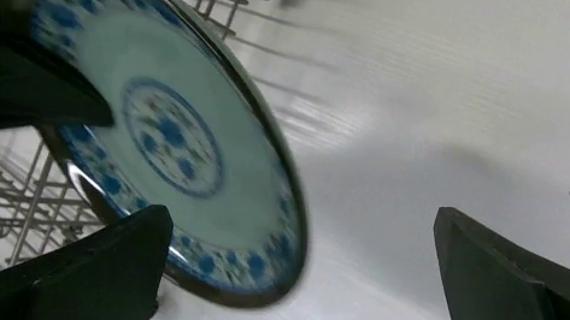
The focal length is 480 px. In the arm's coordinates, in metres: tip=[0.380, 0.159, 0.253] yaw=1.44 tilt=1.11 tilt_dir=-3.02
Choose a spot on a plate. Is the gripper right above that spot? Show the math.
Plate: at (194, 144)
Spot straight below the gripper: (301, 217)
Gap right in the image ≈ -0.049 m
Gap up in the image ≈ 0.029 m
Image right, in the arm's axes = (cos(yaw), sin(yaw)) = (cos(1.44), sin(1.44)) = (0.130, 0.991)
Image up, in the arm's axes = (-sin(yaw), cos(yaw)) = (-0.991, 0.130)
Move = gap right × image right + gap up × image up = -0.049 × (0.130, 0.991) + 0.029 × (-0.991, 0.130) = (-0.035, -0.045) m
Target = tip + move = (0.380, 0.159) + (-0.035, -0.045) = (0.345, 0.114) m
Distance to move = √((-0.035)² + (-0.045)²) = 0.057 m
Lined up (within 0.02 m)? 0.057 ≥ 0.02, so no
